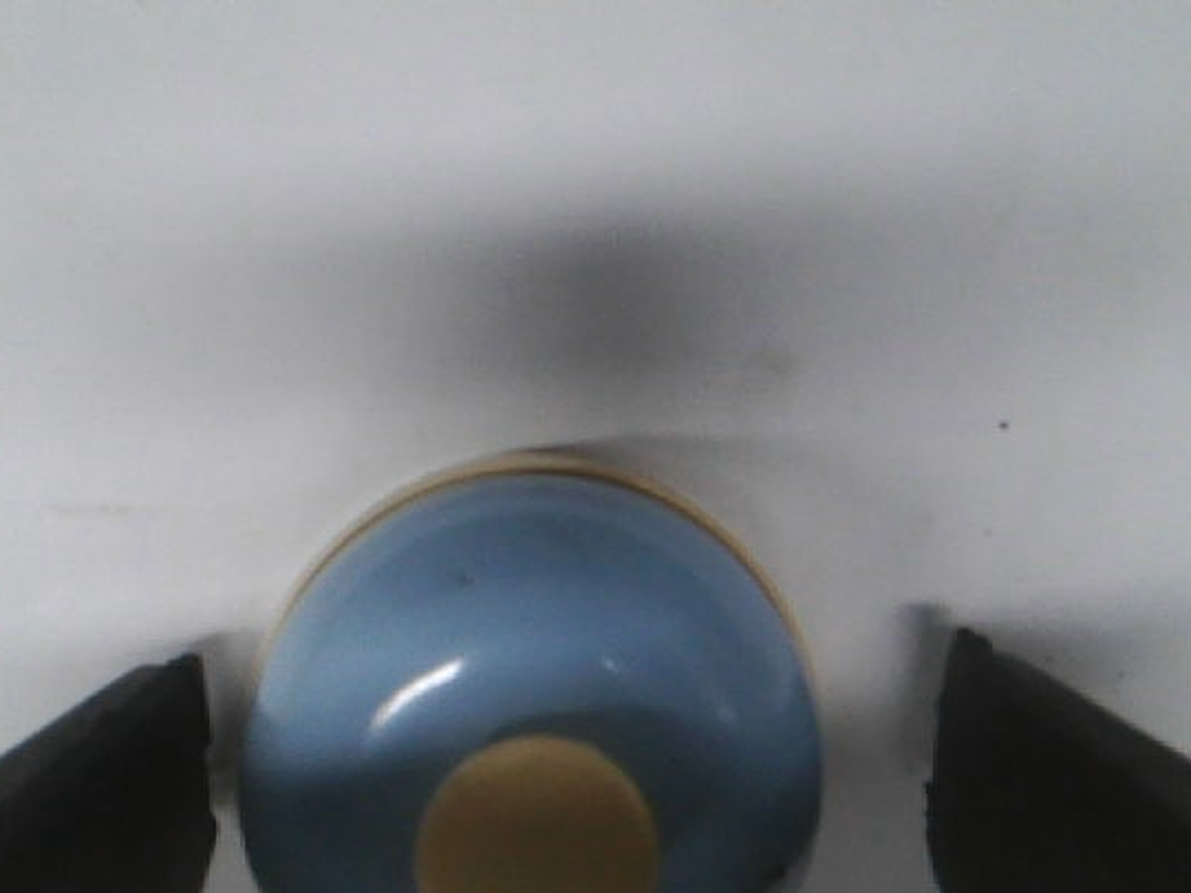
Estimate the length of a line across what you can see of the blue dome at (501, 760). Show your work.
Real size ~ 5.5 cm
Edge pixels: (245, 760), (817, 760)
Apparent size = 817 - 245 = 572 px
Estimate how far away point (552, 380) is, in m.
0.131
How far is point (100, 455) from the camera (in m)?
0.129
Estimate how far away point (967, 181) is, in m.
0.132
